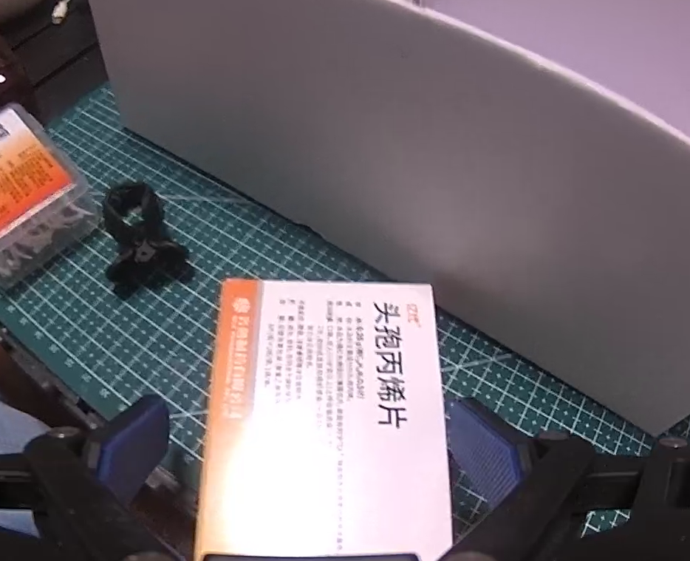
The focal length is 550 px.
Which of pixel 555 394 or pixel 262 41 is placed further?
pixel 555 394

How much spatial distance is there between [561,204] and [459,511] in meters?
0.102

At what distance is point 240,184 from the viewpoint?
230 millimetres

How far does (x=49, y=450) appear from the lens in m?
0.078

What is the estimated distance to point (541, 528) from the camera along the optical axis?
2.56 inches

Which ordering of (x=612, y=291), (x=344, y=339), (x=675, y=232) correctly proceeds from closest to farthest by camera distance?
1. (x=675, y=232)
2. (x=612, y=291)
3. (x=344, y=339)

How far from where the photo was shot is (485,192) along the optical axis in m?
0.158

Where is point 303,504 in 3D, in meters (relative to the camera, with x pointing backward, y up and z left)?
(-0.147, -0.064, 0.011)

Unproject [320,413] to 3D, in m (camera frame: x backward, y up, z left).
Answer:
(-0.163, -0.040, 0.007)

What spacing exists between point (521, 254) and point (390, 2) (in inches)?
3.34

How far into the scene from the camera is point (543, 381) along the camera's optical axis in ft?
0.646

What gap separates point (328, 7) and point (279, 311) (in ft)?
0.321

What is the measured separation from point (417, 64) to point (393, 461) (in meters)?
0.113

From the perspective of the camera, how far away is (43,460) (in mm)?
74

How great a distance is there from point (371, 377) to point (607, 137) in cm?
9.9

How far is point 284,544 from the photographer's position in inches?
5.51

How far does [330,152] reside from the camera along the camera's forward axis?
7.26 inches

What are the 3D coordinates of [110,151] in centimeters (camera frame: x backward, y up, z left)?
(-24.8, 6.3, 11.5)

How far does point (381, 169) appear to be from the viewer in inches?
6.93

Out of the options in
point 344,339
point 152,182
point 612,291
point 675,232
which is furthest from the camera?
point 152,182

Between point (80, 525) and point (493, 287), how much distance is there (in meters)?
0.152
